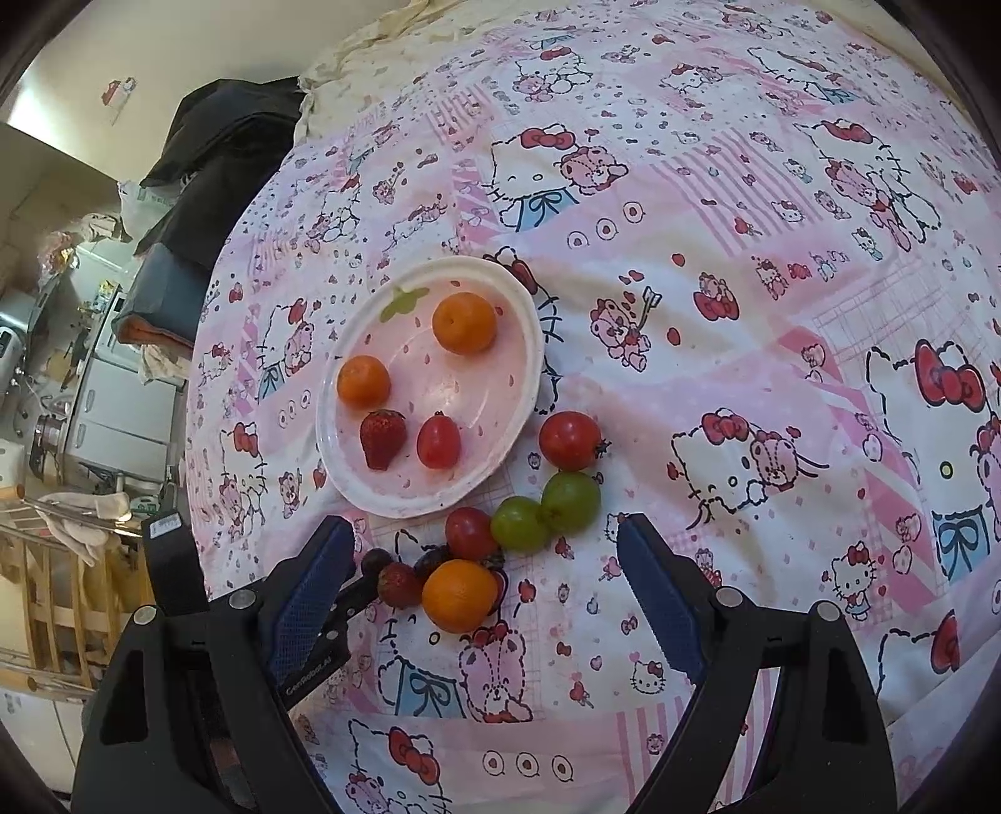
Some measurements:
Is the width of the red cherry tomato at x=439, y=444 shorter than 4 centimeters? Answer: yep
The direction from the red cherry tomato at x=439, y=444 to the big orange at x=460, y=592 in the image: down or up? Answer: down
